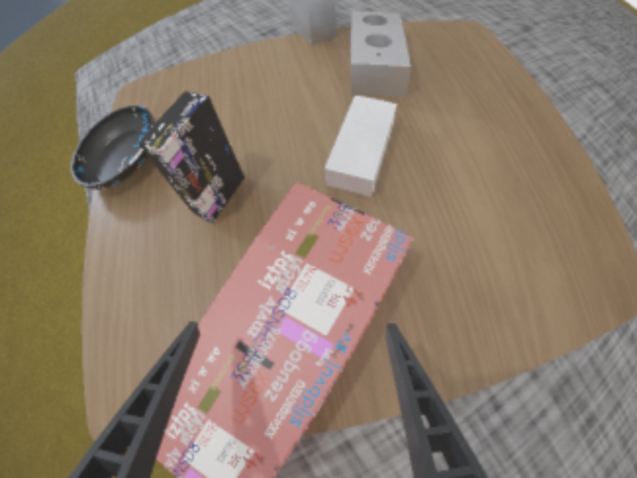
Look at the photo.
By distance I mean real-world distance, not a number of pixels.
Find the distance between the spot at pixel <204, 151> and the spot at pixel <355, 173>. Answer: ~87mm
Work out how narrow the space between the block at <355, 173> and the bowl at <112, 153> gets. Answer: ~133mm
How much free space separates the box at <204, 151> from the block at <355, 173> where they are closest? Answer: ~55mm
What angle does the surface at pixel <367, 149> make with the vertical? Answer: ~90°
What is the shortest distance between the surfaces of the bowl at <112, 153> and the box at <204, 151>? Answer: ~57mm
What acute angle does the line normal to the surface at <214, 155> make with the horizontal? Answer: ~0°
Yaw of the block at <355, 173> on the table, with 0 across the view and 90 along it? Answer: ~71°
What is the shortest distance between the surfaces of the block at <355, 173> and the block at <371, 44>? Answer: ~22mm
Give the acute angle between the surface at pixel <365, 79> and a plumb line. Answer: ~0°
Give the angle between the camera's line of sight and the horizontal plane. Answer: ~65°
